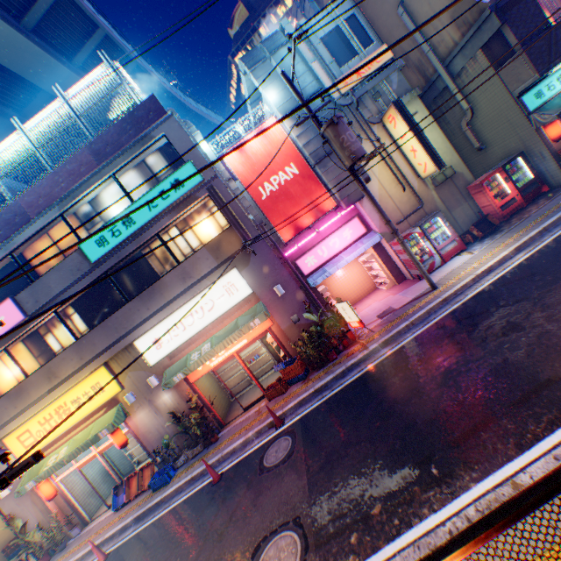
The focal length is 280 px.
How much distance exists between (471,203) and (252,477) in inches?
569

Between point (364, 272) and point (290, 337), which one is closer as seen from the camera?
point (290, 337)

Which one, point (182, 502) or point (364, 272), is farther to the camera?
point (364, 272)

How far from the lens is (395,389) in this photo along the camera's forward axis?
24.4 feet

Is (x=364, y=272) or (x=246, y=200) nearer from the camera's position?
(x=246, y=200)

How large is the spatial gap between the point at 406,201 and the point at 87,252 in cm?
1424

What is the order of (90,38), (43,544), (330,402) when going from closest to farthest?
(330,402)
(43,544)
(90,38)

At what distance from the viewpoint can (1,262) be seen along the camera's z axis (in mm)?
11797

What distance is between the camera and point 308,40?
1267 cm

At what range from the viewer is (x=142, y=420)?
1229 cm

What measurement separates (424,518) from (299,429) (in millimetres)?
4789

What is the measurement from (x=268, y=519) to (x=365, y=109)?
15298mm

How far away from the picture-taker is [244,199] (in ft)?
42.0

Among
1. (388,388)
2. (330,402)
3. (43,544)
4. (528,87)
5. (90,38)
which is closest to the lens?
(388,388)

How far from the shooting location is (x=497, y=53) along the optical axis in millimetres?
11328

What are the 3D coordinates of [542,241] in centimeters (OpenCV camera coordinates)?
(862, -129, 924)

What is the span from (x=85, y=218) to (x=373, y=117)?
536 inches

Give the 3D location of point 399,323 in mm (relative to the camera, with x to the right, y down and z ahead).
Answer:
(4310, 1575, 10180)

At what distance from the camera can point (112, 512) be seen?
11969 millimetres

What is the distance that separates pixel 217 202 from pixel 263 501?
9.45 meters

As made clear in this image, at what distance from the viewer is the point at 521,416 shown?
4715mm

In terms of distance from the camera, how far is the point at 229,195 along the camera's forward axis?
1148cm

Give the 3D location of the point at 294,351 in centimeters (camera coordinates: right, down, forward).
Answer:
(62, 308, 1209)
